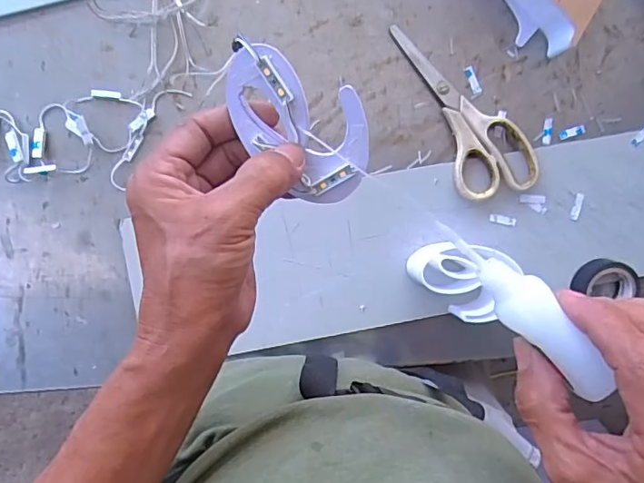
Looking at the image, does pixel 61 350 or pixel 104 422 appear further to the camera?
pixel 61 350

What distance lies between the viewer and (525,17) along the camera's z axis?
489mm

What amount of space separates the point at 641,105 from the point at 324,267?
0.34m

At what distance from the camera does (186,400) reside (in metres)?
0.27

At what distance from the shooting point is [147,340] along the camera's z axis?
24.9 cm

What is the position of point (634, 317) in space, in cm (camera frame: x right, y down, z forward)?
(13.8, 3.4, 23.5)

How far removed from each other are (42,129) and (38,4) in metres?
0.11

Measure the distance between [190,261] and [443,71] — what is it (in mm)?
345

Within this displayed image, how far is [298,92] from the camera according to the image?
0.27m

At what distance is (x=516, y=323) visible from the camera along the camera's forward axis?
257 millimetres

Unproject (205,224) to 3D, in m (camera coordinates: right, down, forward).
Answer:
(-0.054, -0.008, 0.240)

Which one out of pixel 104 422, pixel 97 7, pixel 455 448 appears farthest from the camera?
pixel 97 7

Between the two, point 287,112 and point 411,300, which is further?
point 411,300

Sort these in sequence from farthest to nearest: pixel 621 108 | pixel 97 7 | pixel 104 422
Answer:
pixel 621 108
pixel 97 7
pixel 104 422

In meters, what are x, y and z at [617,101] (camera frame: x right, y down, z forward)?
(0.279, -0.132, 0.500)

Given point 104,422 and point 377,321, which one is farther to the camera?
point 377,321

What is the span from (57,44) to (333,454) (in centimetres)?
41.5

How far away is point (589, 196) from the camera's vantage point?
501 millimetres

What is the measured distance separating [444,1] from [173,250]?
37.7cm

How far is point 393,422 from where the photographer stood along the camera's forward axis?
0.30m

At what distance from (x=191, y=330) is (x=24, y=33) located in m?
0.36

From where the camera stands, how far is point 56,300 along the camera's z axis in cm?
46.0

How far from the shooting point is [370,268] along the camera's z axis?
48.5 cm
